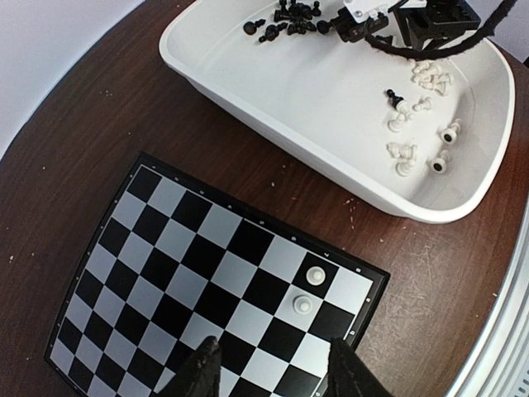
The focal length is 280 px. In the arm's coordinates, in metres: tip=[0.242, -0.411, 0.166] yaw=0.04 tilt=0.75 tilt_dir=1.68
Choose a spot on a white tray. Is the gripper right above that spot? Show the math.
White tray: pixel (307, 91)
Where the gripper would land: (284, 321)
Offset right in the picture ≈ 0.028 m
Offset up in the picture ≈ 0.240 m
Picture right, in the arm's axes = (cos(yaw), sin(yaw)) = (cos(0.04), sin(0.04)) = (0.999, 0.040)
Picture up, in the arm's axes = (-sin(yaw), cos(yaw)) = (-0.040, 0.999)
Move = offset right · picture right + offset up · picture up = 0.028 · (0.999, 0.040) + 0.240 · (-0.040, 0.999) = (0.018, 0.241) m
Target = tip + move = (0.242, -0.411) + (0.018, 0.241) = (0.260, -0.170) m
Distance to move = √(0.018² + 0.241²) = 0.242 m
Lined up (within 0.02 m)? 0.242 ≥ 0.02, so no
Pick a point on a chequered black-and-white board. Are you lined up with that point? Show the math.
Chequered black-and-white board: pixel (184, 265)
Where the gripper would land: (284, 321)
Offset right in the picture ≈ -0.090 m
Offset up in the picture ≈ 0.047 m
Picture right, in the arm's axes = (cos(yaw), sin(yaw)) = (cos(0.04), sin(0.04)) = (0.999, 0.040)
Picture up, in the arm's axes = (-sin(yaw), cos(yaw)) = (-0.040, 0.999)
Move = offset right · picture right + offset up · picture up = -0.090 · (0.999, 0.040) + 0.047 · (-0.040, 0.999) = (-0.092, 0.043) m
Target = tip + move = (0.242, -0.411) + (-0.092, 0.043) = (0.150, -0.368) m
Distance to move = √((-0.092)² + 0.043²) = 0.102 m
Lined up (within 0.02 m)? 0.102 ≥ 0.02, so no
